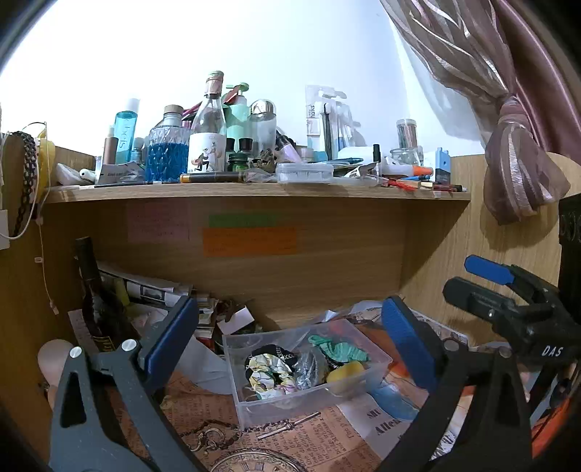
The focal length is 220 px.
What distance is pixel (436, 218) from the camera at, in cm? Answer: 46.0 centimeters
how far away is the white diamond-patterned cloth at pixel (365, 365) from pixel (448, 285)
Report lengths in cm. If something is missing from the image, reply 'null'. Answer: null
